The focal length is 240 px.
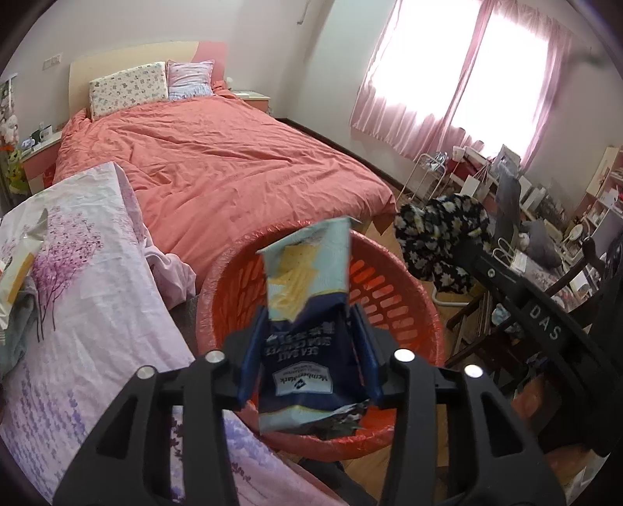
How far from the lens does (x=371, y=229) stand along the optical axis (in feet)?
5.344

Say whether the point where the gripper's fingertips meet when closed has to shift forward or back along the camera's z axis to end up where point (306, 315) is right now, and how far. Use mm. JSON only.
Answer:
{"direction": "back", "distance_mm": 29}

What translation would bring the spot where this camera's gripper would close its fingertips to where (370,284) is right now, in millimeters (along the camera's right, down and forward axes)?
(90, 11, 218)

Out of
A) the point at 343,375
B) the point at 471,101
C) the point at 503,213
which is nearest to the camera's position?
the point at 343,375

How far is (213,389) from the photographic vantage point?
6.1 centimetres

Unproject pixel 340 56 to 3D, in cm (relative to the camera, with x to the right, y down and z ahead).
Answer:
(33.6, -220.2, 197.2)

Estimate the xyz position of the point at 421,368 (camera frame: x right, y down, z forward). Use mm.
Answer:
(37, 38, 67)

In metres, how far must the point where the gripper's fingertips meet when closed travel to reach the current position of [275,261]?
0.037

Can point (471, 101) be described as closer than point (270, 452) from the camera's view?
No

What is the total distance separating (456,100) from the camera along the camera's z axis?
1425mm

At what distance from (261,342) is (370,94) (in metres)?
2.543

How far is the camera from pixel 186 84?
4.651 feet

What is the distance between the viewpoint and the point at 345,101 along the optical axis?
222.0 centimetres

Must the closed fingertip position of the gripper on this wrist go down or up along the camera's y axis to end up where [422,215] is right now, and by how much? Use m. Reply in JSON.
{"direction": "up", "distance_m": 0.061}

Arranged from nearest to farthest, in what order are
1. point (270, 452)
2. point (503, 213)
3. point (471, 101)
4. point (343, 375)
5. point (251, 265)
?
point (343, 375)
point (270, 452)
point (251, 265)
point (503, 213)
point (471, 101)

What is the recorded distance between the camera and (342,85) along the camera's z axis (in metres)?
2.146

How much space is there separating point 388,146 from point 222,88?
1.715m

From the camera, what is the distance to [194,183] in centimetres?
72.2

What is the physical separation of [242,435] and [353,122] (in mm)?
2628

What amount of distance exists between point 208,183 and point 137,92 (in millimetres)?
1419

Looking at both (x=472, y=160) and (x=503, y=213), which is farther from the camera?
(x=472, y=160)

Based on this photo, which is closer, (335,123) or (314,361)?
(314,361)

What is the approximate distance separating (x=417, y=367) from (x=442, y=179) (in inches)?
75.18

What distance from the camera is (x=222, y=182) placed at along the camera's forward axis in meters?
0.753

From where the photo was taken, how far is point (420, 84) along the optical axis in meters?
1.599

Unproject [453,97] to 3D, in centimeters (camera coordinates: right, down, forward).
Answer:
(121.3, -133.3, 143.1)

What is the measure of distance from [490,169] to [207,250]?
188.3 cm
